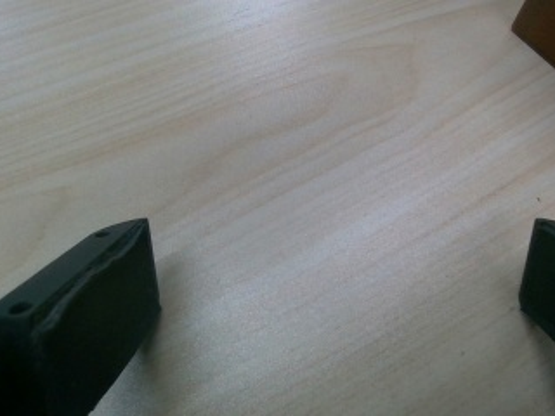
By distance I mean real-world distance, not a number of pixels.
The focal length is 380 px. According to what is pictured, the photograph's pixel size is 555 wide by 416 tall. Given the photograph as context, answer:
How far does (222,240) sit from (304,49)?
0.08 meters

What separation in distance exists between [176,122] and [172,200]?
1.16 inches

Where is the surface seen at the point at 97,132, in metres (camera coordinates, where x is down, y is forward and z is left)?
(-0.025, 0.127, 0.059)

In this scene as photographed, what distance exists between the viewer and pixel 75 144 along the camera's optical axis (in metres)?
0.12

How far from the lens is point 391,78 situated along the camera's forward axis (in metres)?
0.13

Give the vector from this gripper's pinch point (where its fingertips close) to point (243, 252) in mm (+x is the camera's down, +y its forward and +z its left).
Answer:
(5, -8, 26)

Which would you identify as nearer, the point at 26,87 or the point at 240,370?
the point at 240,370

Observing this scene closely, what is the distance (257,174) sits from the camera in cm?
11.6

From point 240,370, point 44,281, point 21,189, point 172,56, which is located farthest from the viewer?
point 172,56

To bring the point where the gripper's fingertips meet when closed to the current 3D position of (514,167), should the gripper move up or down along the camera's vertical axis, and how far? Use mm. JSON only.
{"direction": "up", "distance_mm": 20}

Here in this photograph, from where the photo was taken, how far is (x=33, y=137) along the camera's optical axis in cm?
12.7

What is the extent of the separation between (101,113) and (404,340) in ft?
0.39

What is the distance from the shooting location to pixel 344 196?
4.37 inches

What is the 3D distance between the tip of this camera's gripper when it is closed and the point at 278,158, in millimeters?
29

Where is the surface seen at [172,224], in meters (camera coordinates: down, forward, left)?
(0.005, 0.110, 0.030)

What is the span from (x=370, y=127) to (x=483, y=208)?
43 millimetres

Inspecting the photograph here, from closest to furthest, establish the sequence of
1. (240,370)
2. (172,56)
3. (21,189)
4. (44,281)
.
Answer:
(44,281) < (240,370) < (21,189) < (172,56)

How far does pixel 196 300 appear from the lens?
0.10 metres

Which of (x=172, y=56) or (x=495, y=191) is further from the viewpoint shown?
(x=172, y=56)

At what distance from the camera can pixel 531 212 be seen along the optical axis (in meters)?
0.10

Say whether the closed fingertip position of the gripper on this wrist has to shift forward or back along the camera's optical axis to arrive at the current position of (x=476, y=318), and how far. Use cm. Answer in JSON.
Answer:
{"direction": "back", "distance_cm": 2.0}

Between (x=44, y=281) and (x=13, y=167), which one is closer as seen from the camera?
(x=44, y=281)

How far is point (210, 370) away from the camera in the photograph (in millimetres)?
92

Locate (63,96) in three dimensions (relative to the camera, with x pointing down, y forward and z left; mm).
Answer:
(-39, 135, 74)

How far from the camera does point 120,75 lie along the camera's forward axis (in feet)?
0.45

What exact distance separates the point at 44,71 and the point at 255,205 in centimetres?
9.6

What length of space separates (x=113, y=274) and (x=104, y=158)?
0.06m
